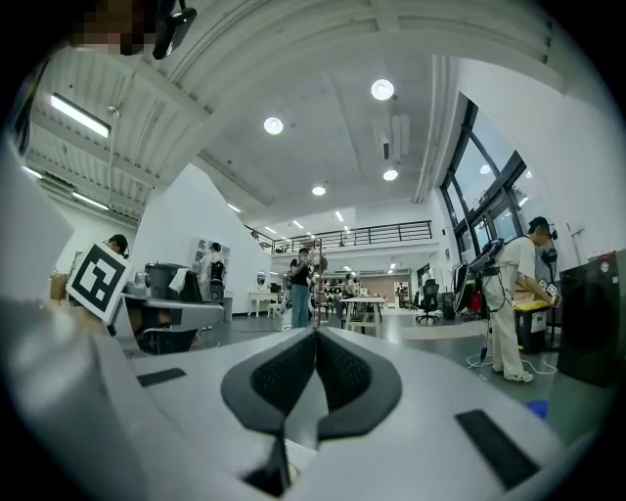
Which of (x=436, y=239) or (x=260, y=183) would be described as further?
(x=260, y=183)

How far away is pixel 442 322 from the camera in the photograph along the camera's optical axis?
288.1 centimetres

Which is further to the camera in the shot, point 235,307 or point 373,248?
point 373,248

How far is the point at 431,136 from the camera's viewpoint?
2777mm

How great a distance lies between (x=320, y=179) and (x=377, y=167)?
2.337m

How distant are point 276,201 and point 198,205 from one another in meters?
4.845

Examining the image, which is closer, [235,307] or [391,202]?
[235,307]

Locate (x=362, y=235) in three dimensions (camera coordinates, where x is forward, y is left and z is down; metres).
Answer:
(6.268, -2.017, -0.842)

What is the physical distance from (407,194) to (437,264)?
127.84 inches

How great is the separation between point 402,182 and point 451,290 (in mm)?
4378

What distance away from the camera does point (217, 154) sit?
462.7 centimetres

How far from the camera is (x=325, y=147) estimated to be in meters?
4.413

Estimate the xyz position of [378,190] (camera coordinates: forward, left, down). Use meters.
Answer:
(5.891, -2.700, -2.813)

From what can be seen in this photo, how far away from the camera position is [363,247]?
5.787 meters

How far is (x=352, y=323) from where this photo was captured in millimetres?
1808

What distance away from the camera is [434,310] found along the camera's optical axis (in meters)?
3.117

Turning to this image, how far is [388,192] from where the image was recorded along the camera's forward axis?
5830 mm

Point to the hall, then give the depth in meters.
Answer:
[298, 283], 2.721 meters
